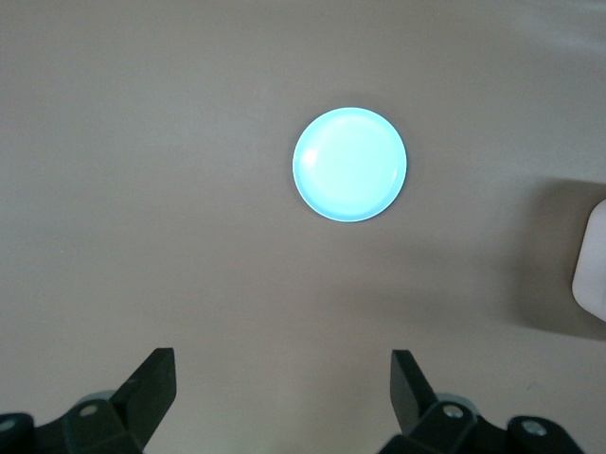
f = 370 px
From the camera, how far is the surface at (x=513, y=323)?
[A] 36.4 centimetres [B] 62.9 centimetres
B

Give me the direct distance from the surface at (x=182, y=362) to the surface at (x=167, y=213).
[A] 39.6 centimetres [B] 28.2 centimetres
B

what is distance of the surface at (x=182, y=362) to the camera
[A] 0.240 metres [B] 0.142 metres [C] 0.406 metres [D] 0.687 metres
D

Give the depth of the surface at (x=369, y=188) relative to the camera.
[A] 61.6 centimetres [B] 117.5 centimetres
A

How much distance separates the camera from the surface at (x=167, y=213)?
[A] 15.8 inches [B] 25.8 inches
B

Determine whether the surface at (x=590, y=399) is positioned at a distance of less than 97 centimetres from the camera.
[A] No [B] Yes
B

